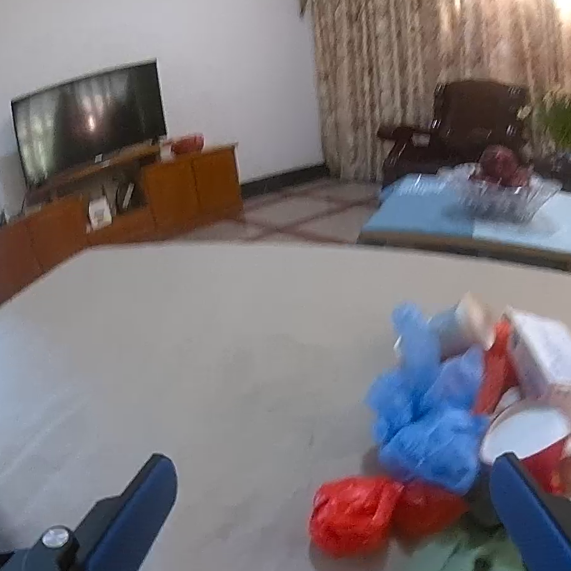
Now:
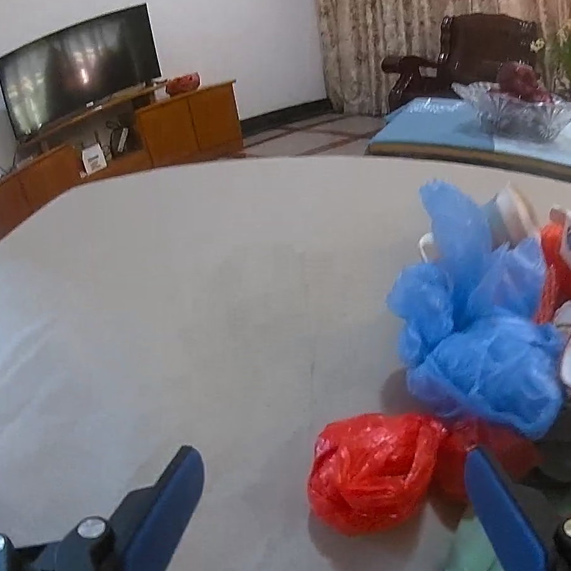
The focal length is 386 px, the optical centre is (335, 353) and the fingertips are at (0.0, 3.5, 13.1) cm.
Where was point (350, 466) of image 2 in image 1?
[337, 510]
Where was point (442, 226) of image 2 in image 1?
[407, 344]
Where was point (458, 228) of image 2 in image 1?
[417, 347]
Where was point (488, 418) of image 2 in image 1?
[429, 481]
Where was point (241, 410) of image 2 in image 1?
[254, 472]
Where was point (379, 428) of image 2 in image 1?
[357, 486]
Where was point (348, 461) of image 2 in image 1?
[336, 507]
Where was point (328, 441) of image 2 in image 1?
[323, 496]
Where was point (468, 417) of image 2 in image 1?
[416, 480]
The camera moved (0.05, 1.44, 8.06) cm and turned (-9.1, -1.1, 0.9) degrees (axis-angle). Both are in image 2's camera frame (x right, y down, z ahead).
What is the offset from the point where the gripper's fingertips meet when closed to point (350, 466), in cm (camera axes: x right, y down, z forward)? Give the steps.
In image 1: (337, 510)
Lens distortion: too large to triangulate
Depth by eye: about 14.9 cm
Right of the camera = (x - centre x) * depth / focal length = (350 - 335) * 14.9 / 386 = 0.6 cm
Down from the camera = (y - centre y) * depth / focal length = (466 - 353) * 14.9 / 386 = 4.4 cm
Offset = (right, down, depth) - fingertips = (0.6, 4.4, 14.9) - (0.0, 3.5, 13.1) = (0.6, 0.9, 1.8) cm
Would the fingertips close on that exact spot? no
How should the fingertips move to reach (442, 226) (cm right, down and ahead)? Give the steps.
In image 1: (407, 344)
Lens distortion: too large to triangulate
Depth by eye: about 19.1 cm
Right of the camera: about 5.7 cm
Down from the camera: about -6.7 cm
Offset = (right, down, depth) - fingertips = (5.7, -6.7, 19.1) - (0.0, 3.5, 13.1) = (5.7, -10.2, 6.0) cm
Would the fingertips close on that exact spot? no
